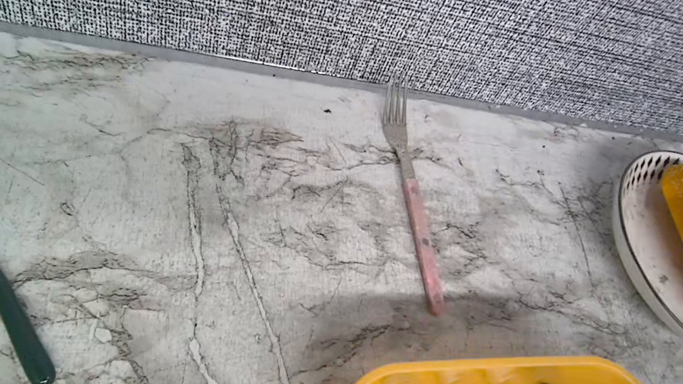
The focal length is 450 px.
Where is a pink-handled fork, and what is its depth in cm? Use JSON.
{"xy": [393, 114], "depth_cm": 43.6}
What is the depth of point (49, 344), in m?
0.29
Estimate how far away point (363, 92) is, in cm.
44.6
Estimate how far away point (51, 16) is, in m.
0.40
